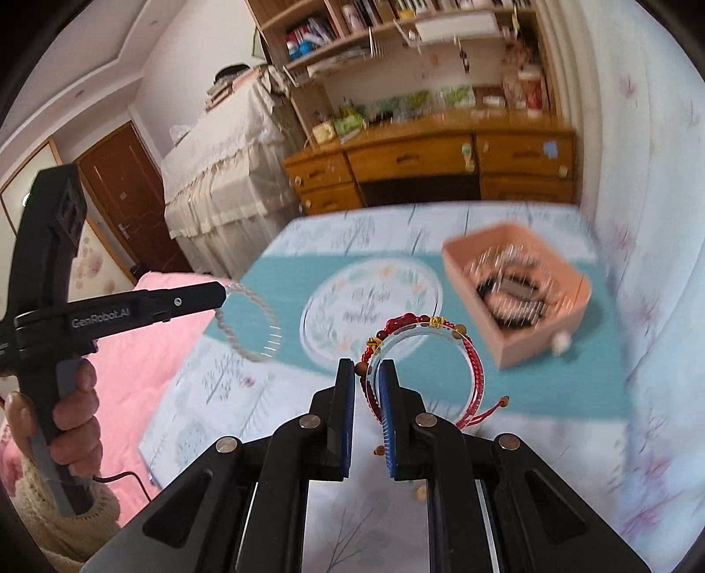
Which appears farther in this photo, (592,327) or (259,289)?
(259,289)

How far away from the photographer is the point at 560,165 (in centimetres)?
69.3

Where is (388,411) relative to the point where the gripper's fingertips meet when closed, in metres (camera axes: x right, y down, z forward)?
(0.008, -0.001, -0.045)

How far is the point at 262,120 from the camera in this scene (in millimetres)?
1366

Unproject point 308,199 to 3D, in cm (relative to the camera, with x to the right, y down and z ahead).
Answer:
(-29.2, -58.2, 142.9)

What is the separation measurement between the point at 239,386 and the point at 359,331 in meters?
0.18

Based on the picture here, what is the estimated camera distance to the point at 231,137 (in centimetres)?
146.9

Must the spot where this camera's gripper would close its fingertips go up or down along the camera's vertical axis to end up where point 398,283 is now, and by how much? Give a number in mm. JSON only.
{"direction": "up", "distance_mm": 64}

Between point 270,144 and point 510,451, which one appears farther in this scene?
point 270,144

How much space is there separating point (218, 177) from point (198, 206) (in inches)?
18.25

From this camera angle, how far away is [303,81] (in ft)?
3.89

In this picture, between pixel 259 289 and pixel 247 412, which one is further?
pixel 259 289

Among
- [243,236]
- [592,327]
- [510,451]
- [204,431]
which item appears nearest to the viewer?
[510,451]

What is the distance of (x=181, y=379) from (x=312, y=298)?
27.8 cm

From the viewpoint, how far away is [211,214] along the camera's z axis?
6.235 ft

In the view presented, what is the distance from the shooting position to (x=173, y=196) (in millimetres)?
2303

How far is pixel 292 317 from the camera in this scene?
40.4 centimetres

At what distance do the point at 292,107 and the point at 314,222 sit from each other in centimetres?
138.0

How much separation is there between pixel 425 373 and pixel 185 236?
302.5cm

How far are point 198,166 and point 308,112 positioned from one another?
113.7cm

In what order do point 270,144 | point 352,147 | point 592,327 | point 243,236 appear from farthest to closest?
point 243,236, point 270,144, point 352,147, point 592,327

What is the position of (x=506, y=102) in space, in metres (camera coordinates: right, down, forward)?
(0.797, -1.090, 1.010)

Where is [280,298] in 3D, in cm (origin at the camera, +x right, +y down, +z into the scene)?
(-13.7, -0.8, 45.4)

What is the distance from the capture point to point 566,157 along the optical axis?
658 millimetres

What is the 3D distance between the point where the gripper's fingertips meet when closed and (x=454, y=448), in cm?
7.0

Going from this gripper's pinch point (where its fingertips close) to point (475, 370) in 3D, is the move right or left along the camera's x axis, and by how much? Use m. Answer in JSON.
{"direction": "right", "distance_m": 0.056}

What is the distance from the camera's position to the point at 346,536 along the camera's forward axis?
169 mm
